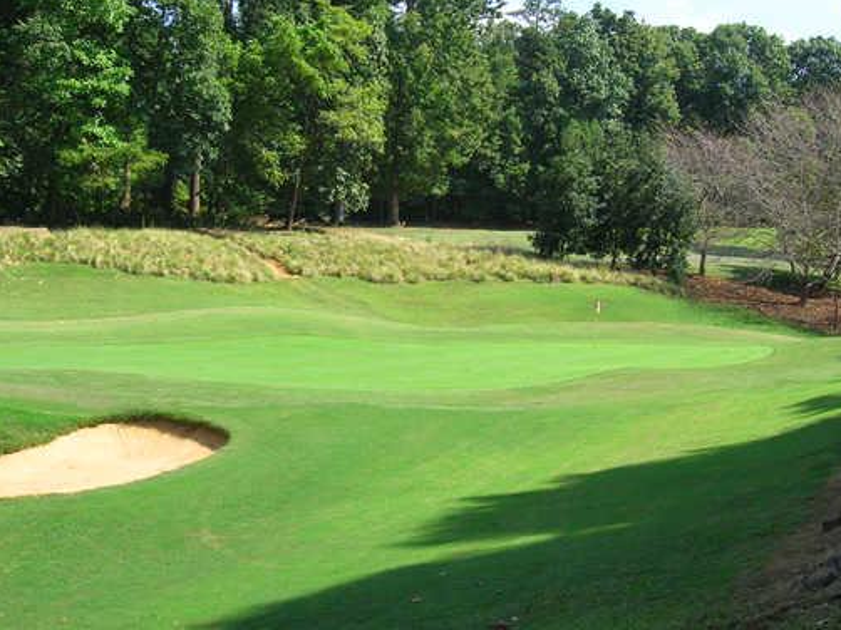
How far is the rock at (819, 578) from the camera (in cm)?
623.0
